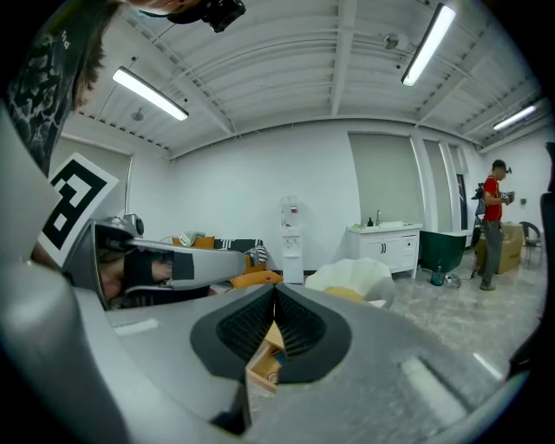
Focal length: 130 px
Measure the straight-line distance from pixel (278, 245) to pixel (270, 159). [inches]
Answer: 59.1 inches
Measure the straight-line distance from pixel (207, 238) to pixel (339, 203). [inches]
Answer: 93.6 inches
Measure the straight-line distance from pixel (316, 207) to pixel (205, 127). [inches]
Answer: 101.1 inches
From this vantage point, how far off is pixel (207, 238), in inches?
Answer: 90.2 inches
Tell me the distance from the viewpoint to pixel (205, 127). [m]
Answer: 2.073 meters
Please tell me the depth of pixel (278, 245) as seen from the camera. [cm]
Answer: 214.9 centimeters
